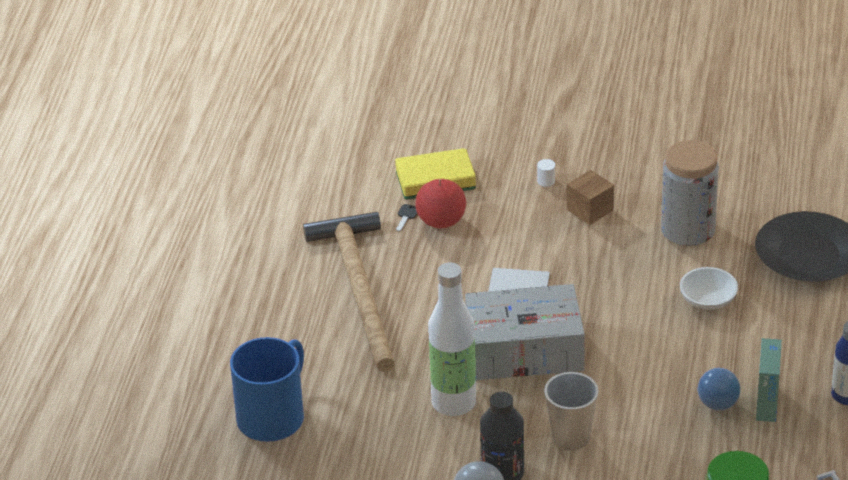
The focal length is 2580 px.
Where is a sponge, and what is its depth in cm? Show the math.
Position in the image: (433, 169)
Endpoints: (398, 179), (472, 168)
Size in the image = sqrt((472 - 398)**2 + (179 - 168)**2) = 75 px
Real size ~ 11.1 cm
Depth = focal length * real size / size in the image = 2580 * 11.1 / 75 = 381.8 cm
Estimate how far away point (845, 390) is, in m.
3.422
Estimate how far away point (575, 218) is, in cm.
375.3
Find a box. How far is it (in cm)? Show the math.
Position in the image: (527, 331)
Endpoints: (475, 336), (582, 326)
Size in the image = sqrt((582 - 475)**2 + (336 - 326)**2) = 107 px
Real size ~ 14.4 cm
Depth = focal length * real size / size in the image = 2580 * 14.4 / 107 = 347.2 cm
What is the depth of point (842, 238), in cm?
368.4
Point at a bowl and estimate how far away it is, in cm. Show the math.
Position in the image: (708, 288)
Endpoints: (680, 288), (737, 288)
Size in the image = 737 - 680 = 57 px
Real size ~ 7.9 cm
Depth = focal length * real size / size in the image = 2580 * 7.9 / 57 = 357.6 cm
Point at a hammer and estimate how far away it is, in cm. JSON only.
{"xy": [357, 275], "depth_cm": 363.2}
